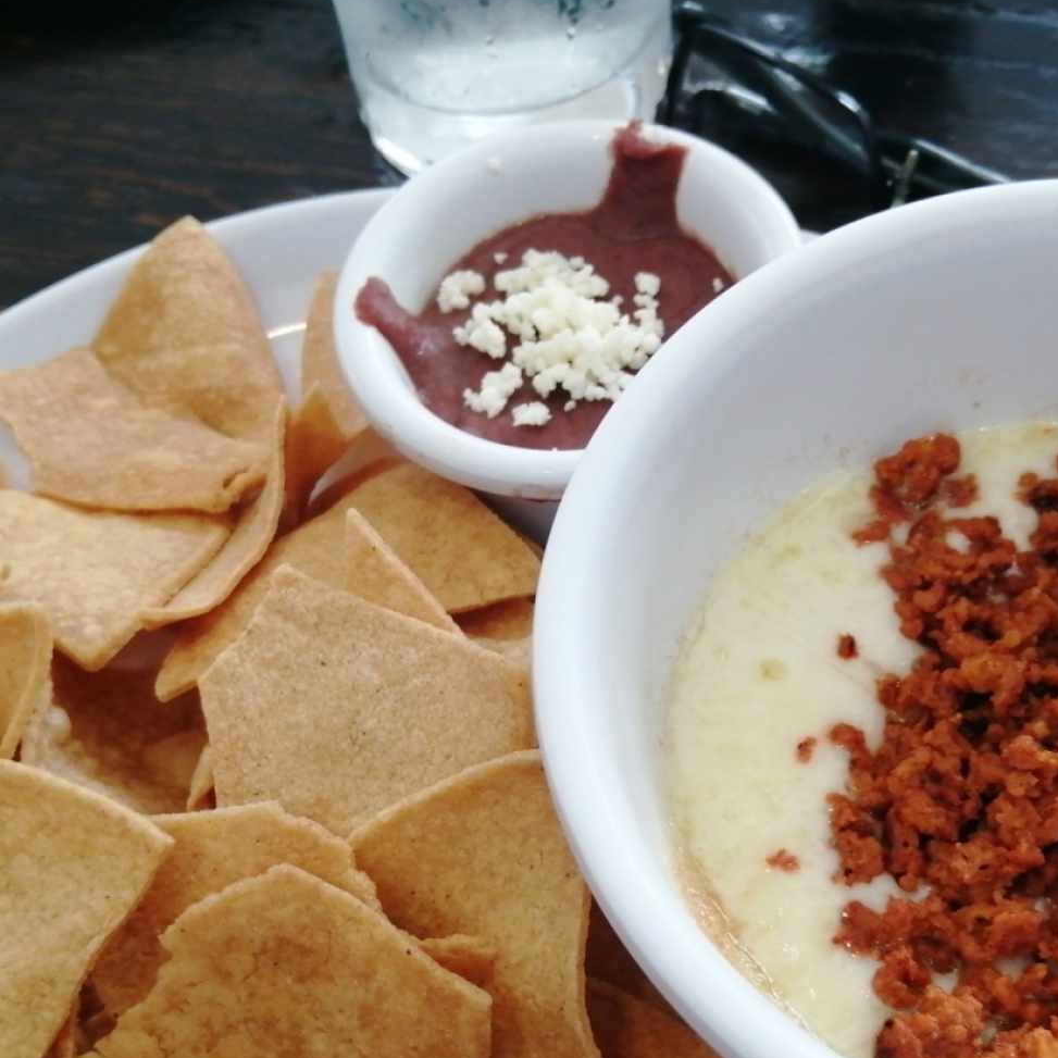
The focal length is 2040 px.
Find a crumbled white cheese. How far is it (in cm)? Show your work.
Location: (560, 332)
Opposite edges: (460, 343), (660, 320)
Size in the image = √((660 − 460)² + (343 − 320)²) = 201 px
True size ≈ 3.4 cm
Distance = focal length × true size ÷ size in the image = 2040 × 3.4 ÷ 201 = 34.5 cm
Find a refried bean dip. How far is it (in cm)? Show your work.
Location: (572, 237)
Opposite edges: (419, 393), (675, 212)
Size in the image = √((675 − 419)² + (393 − 212)²) = 314 px
True size ≈ 5.6 cm
Distance = focal length × true size ÷ size in the image = 2040 × 5.6 ÷ 314 = 36.4 cm
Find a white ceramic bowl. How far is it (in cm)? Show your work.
Location: (488, 209)
Opposite edges: (351, 384), (714, 146)
Size in the image = √((714 − 351)² + (384 − 146)²) = 434 px
True size ≈ 7.6 cm
Distance = focal length × true size ÷ size in the image = 2040 × 7.6 ÷ 434 = 35.7 cm
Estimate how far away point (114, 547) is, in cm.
34.2
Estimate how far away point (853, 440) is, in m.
0.303
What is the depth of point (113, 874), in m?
0.299
